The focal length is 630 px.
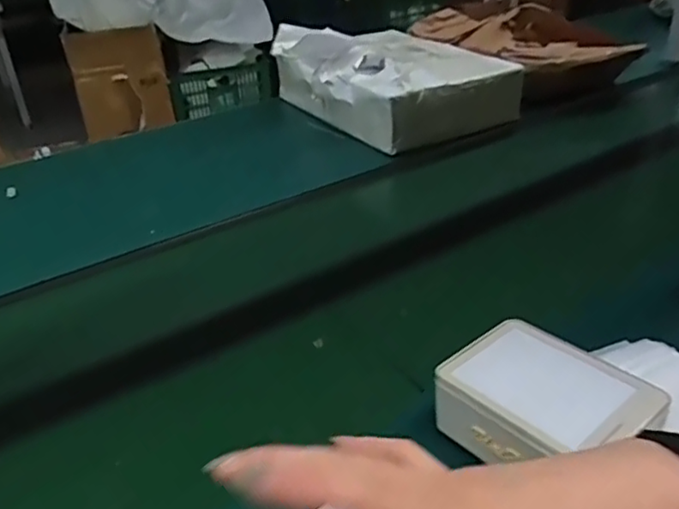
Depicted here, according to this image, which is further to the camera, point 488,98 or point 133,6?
point 133,6

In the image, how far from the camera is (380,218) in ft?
3.307

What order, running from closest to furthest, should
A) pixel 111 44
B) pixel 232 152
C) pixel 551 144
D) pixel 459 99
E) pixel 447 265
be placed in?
pixel 447 265 → pixel 459 99 → pixel 551 144 → pixel 232 152 → pixel 111 44

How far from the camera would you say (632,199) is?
945mm

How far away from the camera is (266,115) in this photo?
4.244ft

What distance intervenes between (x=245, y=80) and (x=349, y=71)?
1730mm

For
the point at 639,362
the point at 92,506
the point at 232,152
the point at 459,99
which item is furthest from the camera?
the point at 232,152

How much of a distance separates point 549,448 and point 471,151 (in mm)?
726

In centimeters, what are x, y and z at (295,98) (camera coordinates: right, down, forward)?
(-8.5, -30.0, 120.3)

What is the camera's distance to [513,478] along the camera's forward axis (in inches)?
9.55

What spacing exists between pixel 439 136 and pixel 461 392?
2.075 ft

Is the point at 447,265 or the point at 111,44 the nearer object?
the point at 447,265

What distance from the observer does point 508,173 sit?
111.2 cm

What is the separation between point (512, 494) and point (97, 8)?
2666 millimetres

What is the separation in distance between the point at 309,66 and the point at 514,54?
14.77 inches

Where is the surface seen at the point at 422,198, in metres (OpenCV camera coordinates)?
(0.138, -0.093, 1.046)

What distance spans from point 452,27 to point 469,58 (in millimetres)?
322

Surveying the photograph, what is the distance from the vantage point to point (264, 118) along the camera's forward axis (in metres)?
1.287

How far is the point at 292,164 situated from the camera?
1.126m

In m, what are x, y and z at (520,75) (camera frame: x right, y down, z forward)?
(0.312, -0.308, 1.081)

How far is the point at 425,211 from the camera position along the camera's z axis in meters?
1.054

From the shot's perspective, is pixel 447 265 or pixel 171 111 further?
pixel 171 111

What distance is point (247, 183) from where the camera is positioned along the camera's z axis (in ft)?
3.797
